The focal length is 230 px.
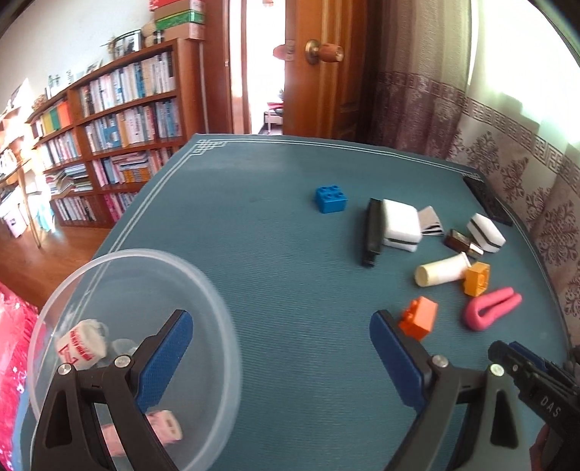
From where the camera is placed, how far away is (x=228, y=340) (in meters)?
0.141

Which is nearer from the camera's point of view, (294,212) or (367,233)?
(367,233)

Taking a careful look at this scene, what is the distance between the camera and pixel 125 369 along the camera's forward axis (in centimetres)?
5.6

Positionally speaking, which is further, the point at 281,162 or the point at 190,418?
the point at 281,162

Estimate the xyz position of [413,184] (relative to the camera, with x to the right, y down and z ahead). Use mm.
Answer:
(227, -95, 379)

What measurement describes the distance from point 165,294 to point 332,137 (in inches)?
27.76

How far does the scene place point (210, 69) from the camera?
90.3cm

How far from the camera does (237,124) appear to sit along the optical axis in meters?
1.202

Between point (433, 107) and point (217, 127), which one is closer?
point (433, 107)

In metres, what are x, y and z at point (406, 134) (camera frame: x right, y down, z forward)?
(0.333, -0.290, 0.562)

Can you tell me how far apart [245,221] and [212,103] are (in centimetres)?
106.4

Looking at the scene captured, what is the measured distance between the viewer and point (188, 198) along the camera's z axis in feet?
1.036

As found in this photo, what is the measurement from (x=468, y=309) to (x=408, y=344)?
0.583ft

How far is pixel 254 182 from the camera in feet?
1.146

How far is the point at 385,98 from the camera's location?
0.671m

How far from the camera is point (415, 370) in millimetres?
63

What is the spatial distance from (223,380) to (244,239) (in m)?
0.163

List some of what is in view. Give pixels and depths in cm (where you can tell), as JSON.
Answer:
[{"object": "cream tube", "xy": [441, 274], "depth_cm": 21.0}, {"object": "folded pink foam tube", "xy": [490, 309]}, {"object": "clear plastic bowl", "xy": [209, 288]}, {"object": "wooden door", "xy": [331, 64]}, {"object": "white roll", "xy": [82, 343]}, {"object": "yellow-orange brick", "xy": [476, 278], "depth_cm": 19.5}]
